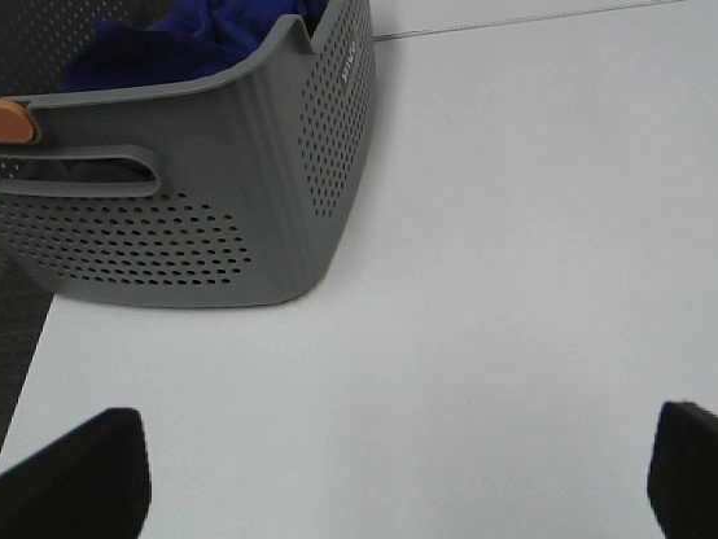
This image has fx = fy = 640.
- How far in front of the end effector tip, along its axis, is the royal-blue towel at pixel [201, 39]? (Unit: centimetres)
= 41.7
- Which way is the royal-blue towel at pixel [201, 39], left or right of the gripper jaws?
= left
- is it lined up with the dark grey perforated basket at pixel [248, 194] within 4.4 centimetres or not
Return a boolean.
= false
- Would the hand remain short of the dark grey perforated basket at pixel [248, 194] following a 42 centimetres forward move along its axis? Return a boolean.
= false
